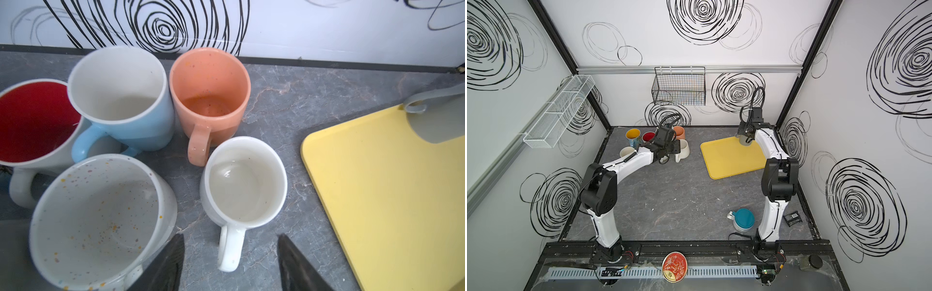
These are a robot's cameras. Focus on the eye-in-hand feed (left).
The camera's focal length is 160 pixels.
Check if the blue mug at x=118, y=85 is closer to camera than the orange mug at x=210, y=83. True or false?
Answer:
true
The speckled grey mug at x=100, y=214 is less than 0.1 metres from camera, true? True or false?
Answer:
false
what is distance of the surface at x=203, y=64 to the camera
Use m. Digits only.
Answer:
0.198
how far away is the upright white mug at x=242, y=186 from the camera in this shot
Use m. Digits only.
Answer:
0.239
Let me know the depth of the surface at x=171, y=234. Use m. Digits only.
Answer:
0.208
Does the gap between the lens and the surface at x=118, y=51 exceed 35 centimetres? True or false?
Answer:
false
